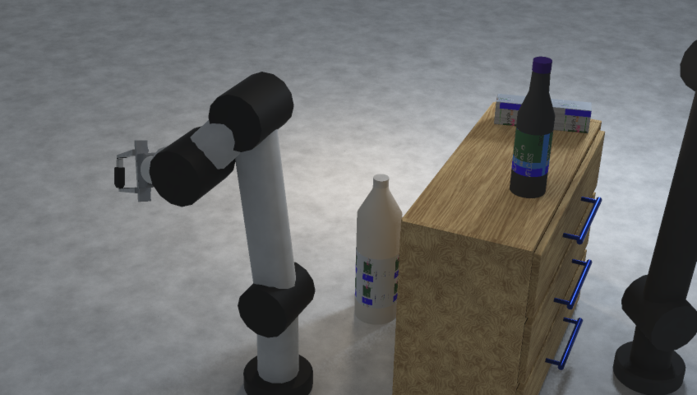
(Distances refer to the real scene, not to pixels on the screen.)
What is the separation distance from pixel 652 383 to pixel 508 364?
1.210 feet

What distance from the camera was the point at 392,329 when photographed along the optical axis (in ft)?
6.765

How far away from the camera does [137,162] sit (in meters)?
1.773

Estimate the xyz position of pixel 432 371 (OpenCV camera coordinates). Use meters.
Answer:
(0.142, 0.293, 1.743)

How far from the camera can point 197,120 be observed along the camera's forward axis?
2898mm

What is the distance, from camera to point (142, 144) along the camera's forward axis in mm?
1785

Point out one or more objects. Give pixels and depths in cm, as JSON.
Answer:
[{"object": "bottle", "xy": [533, 135], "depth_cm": 164.9}]

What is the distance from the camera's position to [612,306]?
2.146 m

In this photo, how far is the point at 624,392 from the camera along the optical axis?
1907 mm

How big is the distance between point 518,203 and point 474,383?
0.307 metres

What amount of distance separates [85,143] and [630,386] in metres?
1.568

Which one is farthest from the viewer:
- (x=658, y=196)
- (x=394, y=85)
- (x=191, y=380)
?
(x=394, y=85)

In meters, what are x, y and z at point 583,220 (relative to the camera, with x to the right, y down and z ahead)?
(0.441, 0.044, 1.943)

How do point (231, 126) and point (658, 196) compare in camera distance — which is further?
point (658, 196)

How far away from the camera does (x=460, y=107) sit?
3011mm

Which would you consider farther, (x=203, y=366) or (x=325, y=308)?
(x=325, y=308)

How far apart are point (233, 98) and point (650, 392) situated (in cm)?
93.9

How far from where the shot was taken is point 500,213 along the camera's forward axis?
1.659m
